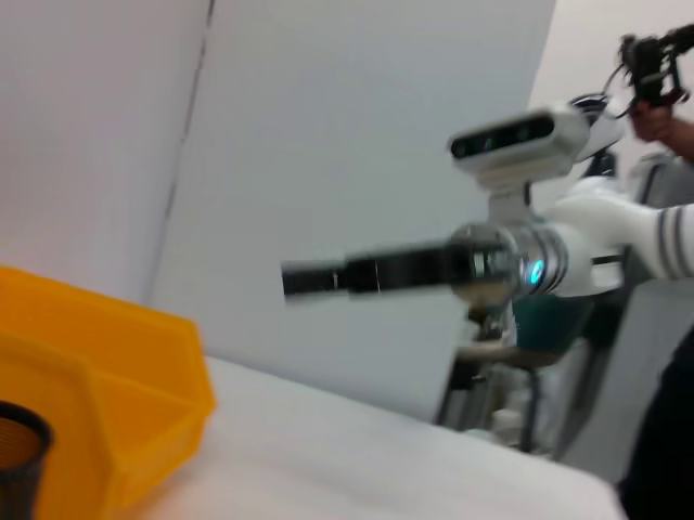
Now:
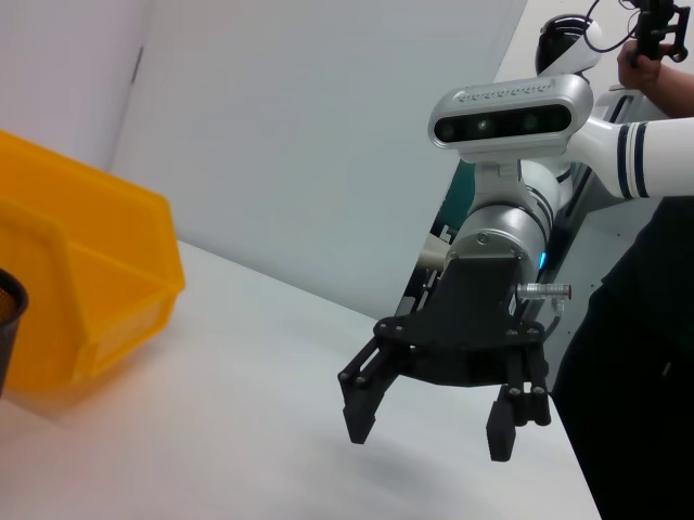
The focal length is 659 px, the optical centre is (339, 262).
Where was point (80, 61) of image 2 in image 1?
[112, 202]
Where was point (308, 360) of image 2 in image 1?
[348, 470]
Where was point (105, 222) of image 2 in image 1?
[135, 351]
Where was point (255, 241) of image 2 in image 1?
[290, 351]
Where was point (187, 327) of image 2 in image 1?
[223, 447]
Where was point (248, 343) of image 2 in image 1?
[286, 458]
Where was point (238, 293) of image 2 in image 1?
[275, 406]
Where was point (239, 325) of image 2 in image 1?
[276, 440]
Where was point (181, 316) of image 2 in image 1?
[218, 437]
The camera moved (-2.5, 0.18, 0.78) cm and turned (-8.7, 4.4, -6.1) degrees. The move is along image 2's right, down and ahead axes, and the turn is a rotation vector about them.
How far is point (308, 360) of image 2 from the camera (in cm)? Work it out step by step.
Match in image 1: (348, 470)
Lens distortion: small
Corrected for the turn = (348, 470) rotated by (8.7, -4.4, 6.1) degrees = (282, 362)
Shift in x = 282 - 308 = -26 px
Pixels from centre = 282 - 339 = -57 px
Depth = (focal length * move right - pixels from centre * move ahead) / shift = (659 * (-2.5) - (-57) * 0.78) / (-26) = (-1647.5 - (-44.46)) / (-26) = -1603.04 / (-26) = 61.7 cm
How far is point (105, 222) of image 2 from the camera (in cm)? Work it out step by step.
Match in image 1: (135, 351)
Lens distortion: small
Corrected for the turn = (135, 351) rotated by (8.7, -4.4, 6.1) degrees = (76, 226)
Shift in x = 76 - 105 = -29 px
Pixels from centre = 76 - 339 = -263 px
Depth = (focal length * move right - pixels from centre * move ahead) / shift = (659 * (-2.5) - (-263) * 0.78) / (-29) = (-1647.5 - (-205.14)) / (-29) = -1442.36 / (-29) = 49.7 cm
